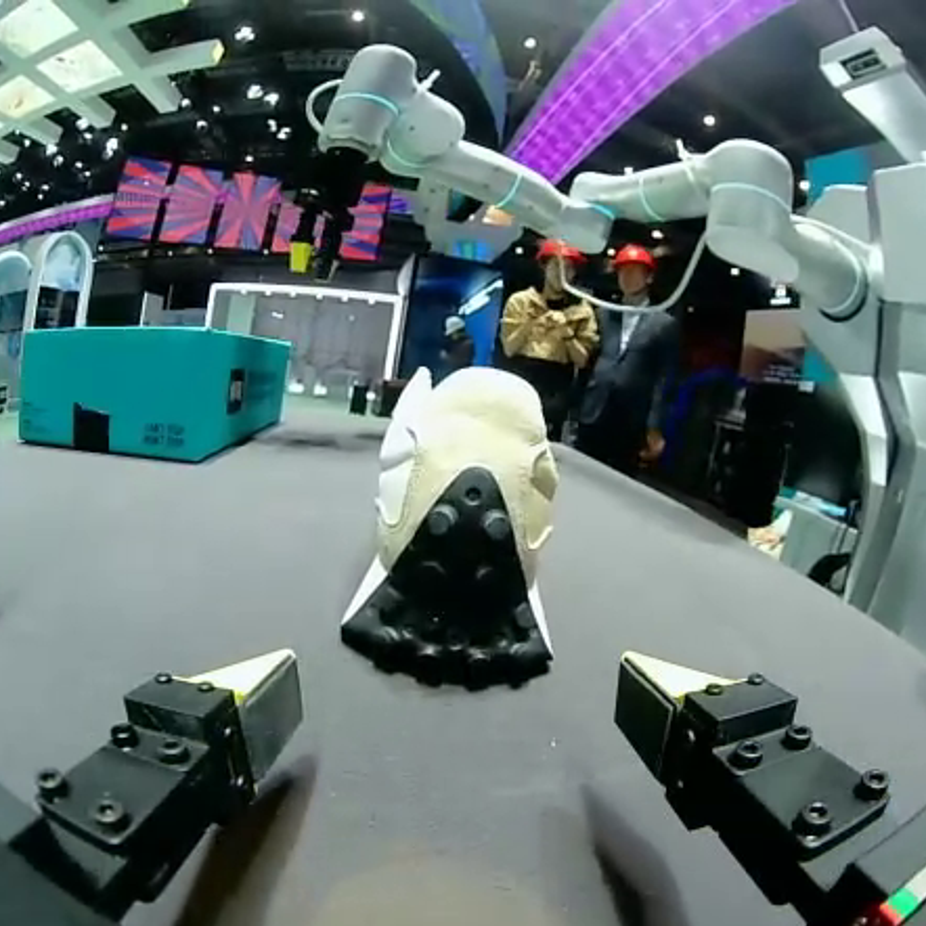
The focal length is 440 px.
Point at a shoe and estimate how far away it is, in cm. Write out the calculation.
Location: (445, 608)
Endpoints: (446, 681), (454, 373)
Span in the image = √((454 - 446)² + (681 - 373)²) = 308 px
Actual span ≈ 12.0 cm
Depth = focal length · actual span / span in the image = 440 · 12.0 / 308 = 17.1 cm
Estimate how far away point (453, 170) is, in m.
0.58
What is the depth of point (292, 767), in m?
0.11
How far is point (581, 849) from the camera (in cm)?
9.7
